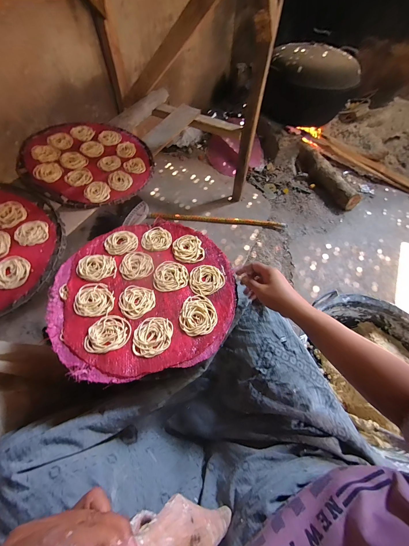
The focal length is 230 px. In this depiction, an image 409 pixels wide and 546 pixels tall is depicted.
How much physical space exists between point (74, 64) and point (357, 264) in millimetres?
1379

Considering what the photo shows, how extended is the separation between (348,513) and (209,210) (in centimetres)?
107.1

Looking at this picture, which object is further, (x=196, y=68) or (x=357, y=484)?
(x=196, y=68)

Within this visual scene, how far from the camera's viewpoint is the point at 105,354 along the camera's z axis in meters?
0.375

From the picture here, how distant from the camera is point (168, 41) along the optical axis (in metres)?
0.823

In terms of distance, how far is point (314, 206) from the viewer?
1.209 meters

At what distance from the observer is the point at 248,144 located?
0.935 meters

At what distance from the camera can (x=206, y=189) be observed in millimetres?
1252

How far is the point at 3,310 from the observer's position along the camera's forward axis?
48.1cm

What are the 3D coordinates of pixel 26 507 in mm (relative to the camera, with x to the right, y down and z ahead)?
(-230, 303, 297)

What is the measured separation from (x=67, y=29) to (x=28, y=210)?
70.7 cm

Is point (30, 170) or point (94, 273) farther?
point (30, 170)

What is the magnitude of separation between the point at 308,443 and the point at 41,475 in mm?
401

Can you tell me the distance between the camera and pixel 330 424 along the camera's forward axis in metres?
0.411

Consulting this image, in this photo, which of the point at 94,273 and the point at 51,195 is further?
the point at 51,195

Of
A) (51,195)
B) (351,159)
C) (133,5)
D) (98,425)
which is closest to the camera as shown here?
(98,425)

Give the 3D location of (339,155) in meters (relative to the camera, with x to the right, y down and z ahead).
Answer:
(0.800, -0.697, 1.365)

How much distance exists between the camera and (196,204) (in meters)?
1.153

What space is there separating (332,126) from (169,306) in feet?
5.541

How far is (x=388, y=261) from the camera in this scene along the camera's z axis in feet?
3.280

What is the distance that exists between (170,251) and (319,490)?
1.428 ft

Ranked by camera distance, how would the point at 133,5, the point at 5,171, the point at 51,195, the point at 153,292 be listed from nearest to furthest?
the point at 153,292, the point at 51,195, the point at 5,171, the point at 133,5

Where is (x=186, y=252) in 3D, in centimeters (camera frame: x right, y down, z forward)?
(-4.0, -4.6, 50.3)
